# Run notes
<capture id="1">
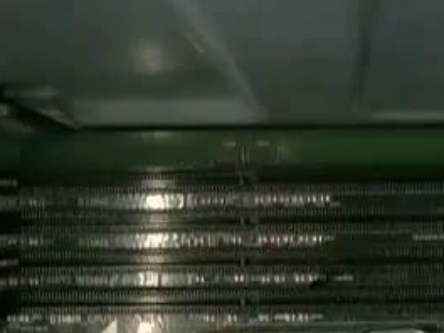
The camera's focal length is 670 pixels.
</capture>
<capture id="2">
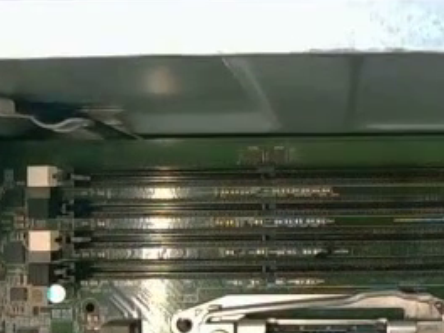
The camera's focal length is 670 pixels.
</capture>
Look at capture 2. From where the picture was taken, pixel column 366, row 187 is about 0.22 metres away.
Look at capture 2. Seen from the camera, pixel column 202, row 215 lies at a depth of 0.23 metres.
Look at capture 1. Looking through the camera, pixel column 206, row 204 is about 0.17 metres away.
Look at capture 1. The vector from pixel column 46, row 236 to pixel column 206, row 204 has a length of 0.04 metres.
